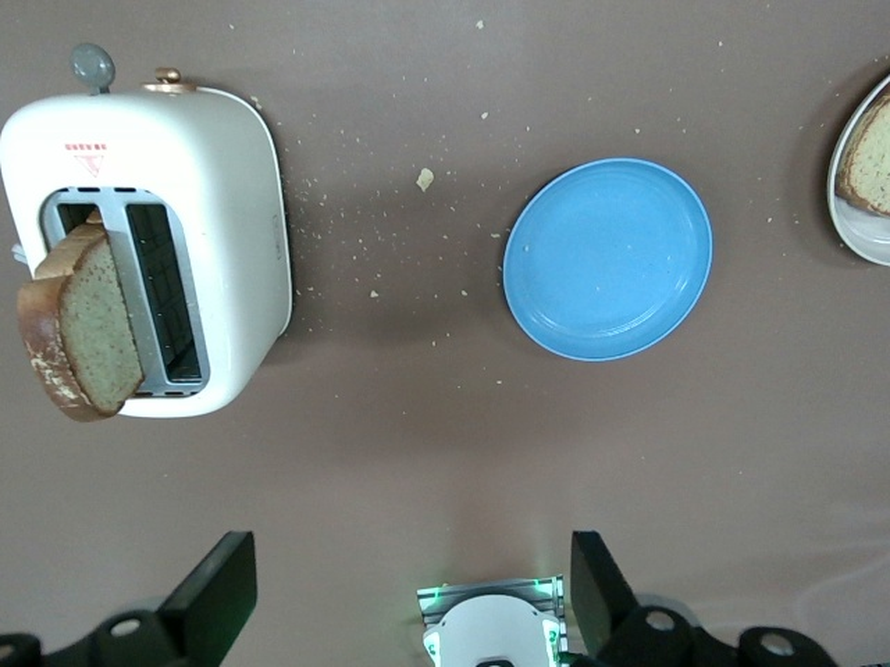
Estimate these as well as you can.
Prompt: To slide the toaster away from the centre of the photo, which side of it should I push, right or left?
Response: right

Prompt: To move the toaster farther from the middle of the picture, which way would it have to go, left or right?
Response: left

